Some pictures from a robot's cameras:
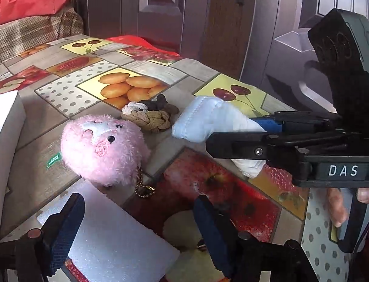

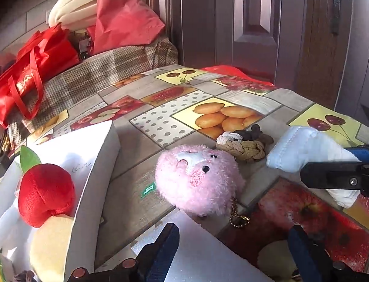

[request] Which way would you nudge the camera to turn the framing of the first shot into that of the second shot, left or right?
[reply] left
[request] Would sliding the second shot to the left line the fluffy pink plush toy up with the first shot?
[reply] yes
